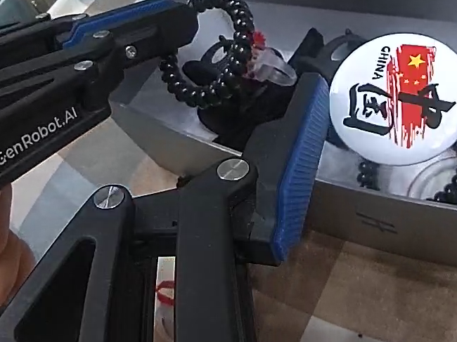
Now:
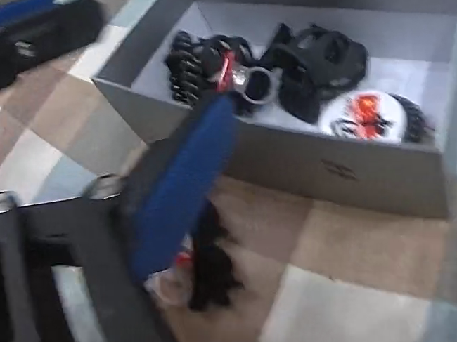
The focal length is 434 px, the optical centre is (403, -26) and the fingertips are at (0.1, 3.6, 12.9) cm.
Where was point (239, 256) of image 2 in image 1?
[257, 302]
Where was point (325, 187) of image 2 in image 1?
[360, 236]
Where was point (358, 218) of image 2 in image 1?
[397, 269]
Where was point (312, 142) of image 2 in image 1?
[347, 194]
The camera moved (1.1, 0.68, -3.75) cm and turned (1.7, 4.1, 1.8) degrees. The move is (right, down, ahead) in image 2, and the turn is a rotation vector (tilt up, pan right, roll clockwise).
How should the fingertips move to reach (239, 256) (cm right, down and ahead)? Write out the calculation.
Same point in image 1: (257, 302)
Lens distortion: too large to triangulate
Depth by eye: about 16.2 cm
Right of the camera: about -7.7 cm
Down from the camera: about 13.3 cm
From the fingertips = (right, down, depth) - fingertips = (-7.7, 13.3, 16.2) - (0.1, 3.6, 12.9) = (-7.8, 9.7, 3.3) cm
Between the fingers? no
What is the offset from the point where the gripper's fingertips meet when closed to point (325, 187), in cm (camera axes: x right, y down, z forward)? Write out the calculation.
Same point in image 1: (360, 236)
Lens distortion: too large to triangulate
Depth by eye: about 17.3 cm
Right of the camera: about -3.4 cm
Down from the camera: about 9.4 cm
From the fingertips = (right, down, depth) - fingertips = (-3.4, 9.4, 17.3) - (0.1, 3.6, 12.9) = (-3.5, 5.8, 4.4) cm
Between the fingers? no
